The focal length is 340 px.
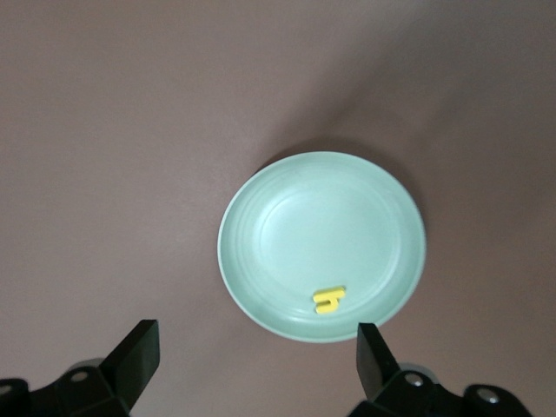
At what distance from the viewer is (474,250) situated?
13.64 inches

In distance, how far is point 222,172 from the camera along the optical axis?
0.34 m

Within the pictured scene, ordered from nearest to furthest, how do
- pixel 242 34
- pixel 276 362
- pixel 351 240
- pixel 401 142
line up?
1. pixel 242 34
2. pixel 401 142
3. pixel 351 240
4. pixel 276 362

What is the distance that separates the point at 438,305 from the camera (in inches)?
14.43

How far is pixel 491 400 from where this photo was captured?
0.305 feet

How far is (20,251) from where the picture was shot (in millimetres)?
372

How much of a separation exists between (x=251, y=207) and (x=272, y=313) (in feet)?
0.39

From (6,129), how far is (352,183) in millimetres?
347

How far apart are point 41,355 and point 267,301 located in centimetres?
29.6

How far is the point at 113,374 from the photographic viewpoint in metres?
0.11

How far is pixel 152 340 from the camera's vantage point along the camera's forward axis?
0.468ft

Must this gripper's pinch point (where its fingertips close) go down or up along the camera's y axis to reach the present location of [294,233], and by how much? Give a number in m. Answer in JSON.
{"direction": "up", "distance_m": 0.041}

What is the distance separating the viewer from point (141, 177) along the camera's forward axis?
341mm

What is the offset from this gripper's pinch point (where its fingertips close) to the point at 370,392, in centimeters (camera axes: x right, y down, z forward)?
(4.4, 0.6, -3.8)

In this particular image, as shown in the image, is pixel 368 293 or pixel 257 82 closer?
pixel 257 82

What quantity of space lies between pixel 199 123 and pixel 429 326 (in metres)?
0.33

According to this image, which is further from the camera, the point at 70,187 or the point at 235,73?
the point at 70,187

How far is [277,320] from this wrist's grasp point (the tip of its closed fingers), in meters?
0.20

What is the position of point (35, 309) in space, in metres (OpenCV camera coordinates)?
(-0.289, 0.115, 0.393)

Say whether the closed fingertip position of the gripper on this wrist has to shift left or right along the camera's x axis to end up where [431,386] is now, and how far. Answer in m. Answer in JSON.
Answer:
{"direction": "right", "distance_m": 0.056}

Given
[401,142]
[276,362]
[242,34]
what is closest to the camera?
[242,34]

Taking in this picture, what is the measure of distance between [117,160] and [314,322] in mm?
266

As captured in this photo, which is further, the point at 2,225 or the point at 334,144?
the point at 2,225

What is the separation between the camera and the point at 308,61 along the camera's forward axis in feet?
0.99

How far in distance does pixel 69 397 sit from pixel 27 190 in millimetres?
338

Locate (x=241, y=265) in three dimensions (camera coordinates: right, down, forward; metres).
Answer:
(-0.041, 0.055, 0.351)

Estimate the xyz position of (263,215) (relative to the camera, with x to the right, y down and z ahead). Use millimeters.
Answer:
(-17, 4, 340)
